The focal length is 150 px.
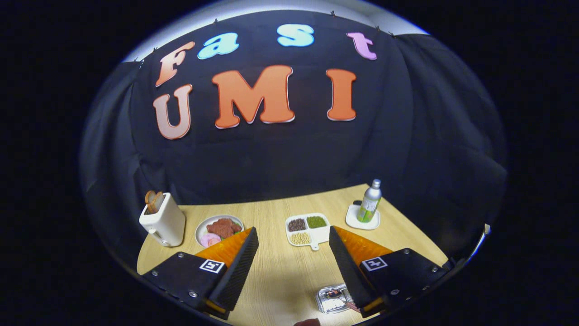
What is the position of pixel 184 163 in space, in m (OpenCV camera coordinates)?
(-0.575, -0.032, 0.634)

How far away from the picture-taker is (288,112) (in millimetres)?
578

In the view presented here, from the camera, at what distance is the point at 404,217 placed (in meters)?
0.433

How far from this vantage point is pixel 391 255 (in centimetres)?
6.3

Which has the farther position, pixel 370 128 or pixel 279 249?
pixel 370 128

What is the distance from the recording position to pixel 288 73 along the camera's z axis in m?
0.491

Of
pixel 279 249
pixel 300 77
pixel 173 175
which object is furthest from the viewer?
pixel 173 175

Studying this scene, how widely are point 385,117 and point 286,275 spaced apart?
2.836 ft

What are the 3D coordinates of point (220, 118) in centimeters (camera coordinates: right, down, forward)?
(-31.8, -25.2, 55.4)

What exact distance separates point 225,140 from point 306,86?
0.440 meters

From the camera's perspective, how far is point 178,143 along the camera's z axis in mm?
580

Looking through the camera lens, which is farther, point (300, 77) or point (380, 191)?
point (300, 77)

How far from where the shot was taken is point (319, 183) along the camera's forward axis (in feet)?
2.479

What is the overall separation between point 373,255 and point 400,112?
86.0 centimetres

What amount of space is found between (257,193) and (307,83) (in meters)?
0.645

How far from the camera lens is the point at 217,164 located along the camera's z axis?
0.652 metres

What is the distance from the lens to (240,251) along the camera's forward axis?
0.092m

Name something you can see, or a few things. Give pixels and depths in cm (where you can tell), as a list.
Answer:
- white coaster [353, 218]: 48.5 cm
- bottle [369, 201]: 41.6 cm
- white toaster [162, 222]
- wooden table [280, 272]: 31.0 cm
- small shiny metal plate [326, 302]
